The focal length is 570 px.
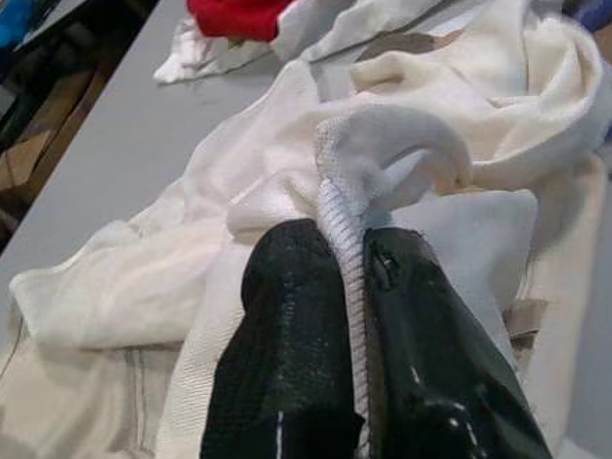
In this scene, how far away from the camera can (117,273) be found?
364 mm

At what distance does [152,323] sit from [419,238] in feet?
0.809

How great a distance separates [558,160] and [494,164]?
1.07 inches

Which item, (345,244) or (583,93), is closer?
(345,244)

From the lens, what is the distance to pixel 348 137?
0.096 meters

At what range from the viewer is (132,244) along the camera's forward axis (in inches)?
15.06

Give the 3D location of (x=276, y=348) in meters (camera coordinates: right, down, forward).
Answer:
(-0.003, 0.014, 0.065)

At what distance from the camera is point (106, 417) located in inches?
12.59

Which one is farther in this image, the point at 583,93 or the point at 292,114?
the point at 292,114

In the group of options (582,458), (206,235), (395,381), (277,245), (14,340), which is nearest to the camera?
(395,381)

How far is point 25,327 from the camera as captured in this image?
1.520 feet

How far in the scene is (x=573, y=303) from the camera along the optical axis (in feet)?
0.699

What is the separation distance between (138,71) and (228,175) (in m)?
0.369

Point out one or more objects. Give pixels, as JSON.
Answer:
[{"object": "crumpled cream-white garment", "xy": [463, 131]}]

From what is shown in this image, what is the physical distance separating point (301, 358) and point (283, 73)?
394 millimetres

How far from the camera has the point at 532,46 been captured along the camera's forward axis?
21.5cm

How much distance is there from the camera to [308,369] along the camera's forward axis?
0.208 feet

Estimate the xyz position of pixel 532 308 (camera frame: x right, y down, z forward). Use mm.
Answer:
(87, 30, 220)
